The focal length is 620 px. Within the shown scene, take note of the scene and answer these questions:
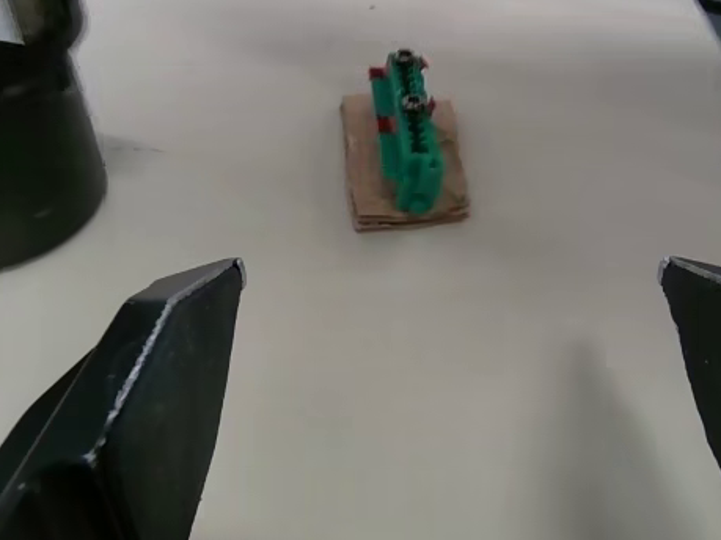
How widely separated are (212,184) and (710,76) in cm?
16.4

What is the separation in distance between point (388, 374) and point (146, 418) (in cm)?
5.5

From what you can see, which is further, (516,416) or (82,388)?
(516,416)

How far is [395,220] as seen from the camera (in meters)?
0.140

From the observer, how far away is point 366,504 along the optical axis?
100 millimetres

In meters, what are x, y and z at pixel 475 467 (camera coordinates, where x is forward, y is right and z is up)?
(0.105, 0.019, -0.033)

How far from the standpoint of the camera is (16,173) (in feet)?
0.378

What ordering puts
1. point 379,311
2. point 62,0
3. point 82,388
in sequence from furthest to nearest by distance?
point 379,311 > point 62,0 > point 82,388

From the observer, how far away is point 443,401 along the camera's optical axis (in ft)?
0.369

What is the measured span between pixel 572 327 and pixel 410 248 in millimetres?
38

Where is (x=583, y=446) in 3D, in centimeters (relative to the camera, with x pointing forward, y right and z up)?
(10.7, 3.9, -3.1)

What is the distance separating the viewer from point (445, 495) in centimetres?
10.1

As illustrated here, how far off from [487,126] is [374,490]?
0.348ft

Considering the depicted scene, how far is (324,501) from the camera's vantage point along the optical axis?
100 mm

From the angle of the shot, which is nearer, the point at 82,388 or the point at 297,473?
the point at 82,388

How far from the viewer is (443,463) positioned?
10.5 centimetres

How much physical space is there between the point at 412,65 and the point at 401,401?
0.288 feet

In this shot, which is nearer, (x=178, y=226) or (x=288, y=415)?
(x=288, y=415)

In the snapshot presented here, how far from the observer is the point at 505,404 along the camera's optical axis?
11.2 cm

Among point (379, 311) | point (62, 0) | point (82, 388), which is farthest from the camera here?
point (379, 311)

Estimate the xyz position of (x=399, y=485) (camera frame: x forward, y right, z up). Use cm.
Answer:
(10.2, 0.6, -3.5)

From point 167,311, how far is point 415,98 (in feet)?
0.294

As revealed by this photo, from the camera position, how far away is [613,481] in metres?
0.103
